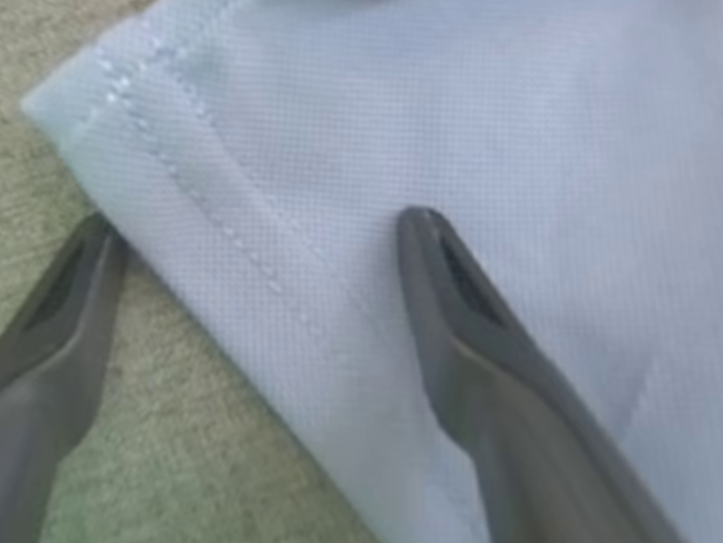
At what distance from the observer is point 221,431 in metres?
0.10

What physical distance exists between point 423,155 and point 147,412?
52 mm

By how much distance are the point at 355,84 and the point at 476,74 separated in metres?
0.02

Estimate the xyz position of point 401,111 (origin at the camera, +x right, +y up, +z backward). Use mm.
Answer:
(6, 23, -101)

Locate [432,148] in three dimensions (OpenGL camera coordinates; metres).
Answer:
(0.010, 0.018, -0.103)

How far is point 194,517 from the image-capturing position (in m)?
0.09

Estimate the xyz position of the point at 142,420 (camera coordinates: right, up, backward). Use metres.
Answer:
(-0.029, -0.020, -0.093)

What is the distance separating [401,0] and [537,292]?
4.6 centimetres

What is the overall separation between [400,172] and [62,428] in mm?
56

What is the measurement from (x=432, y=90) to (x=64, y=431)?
0.220 ft

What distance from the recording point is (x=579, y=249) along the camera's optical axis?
10.8 centimetres

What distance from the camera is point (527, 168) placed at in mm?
107

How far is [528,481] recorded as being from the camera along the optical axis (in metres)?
0.07

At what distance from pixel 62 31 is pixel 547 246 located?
74 mm

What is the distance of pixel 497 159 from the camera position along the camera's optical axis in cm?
10.6

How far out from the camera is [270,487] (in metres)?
0.10

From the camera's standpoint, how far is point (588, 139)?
0.11 m

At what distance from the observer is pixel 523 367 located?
0.08 meters
